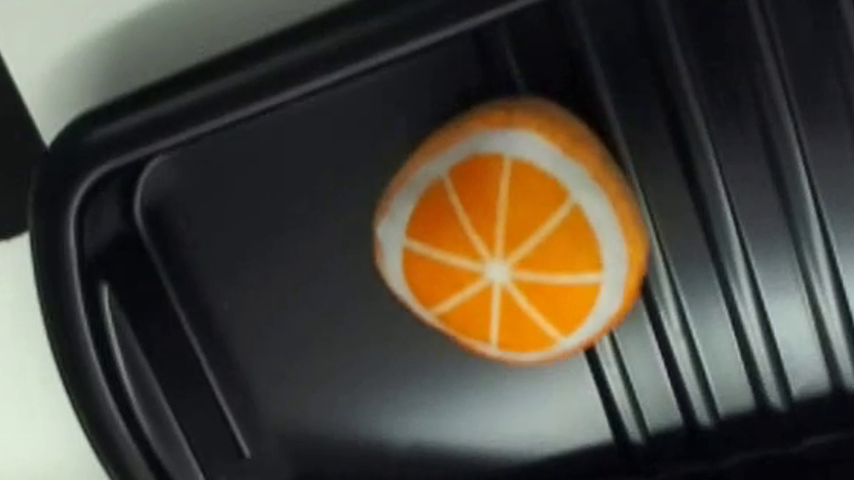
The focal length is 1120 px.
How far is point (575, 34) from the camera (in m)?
0.25
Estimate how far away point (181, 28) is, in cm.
27.3
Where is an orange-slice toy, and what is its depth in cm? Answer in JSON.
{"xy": [511, 220], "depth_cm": 22.8}
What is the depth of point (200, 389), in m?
0.30
